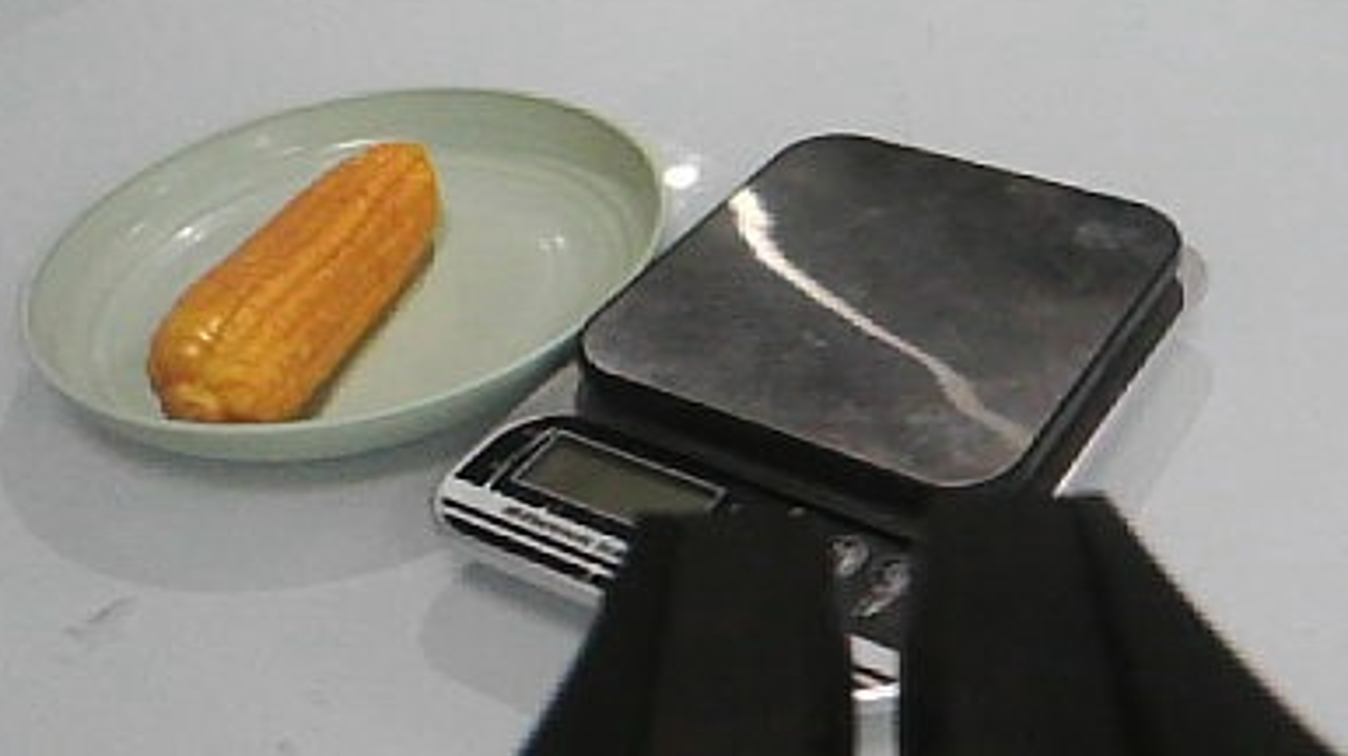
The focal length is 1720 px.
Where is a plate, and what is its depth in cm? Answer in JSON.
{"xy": [551, 197], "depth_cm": 59.8}
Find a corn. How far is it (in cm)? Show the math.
Position in the image: (250, 348)
Endpoints: (254, 240), (358, 344)
Apparent span = √((358 - 254)² + (344 - 240)²) = 147 px
Real span ≈ 4.3 cm
Depth = focal length × real span / apparent span = 1720 × 4.3 / 147 = 50.3 cm
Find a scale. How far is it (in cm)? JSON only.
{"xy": [887, 330], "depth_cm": 46.9}
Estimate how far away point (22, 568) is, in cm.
46.7
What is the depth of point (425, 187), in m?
0.56
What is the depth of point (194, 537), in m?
0.47
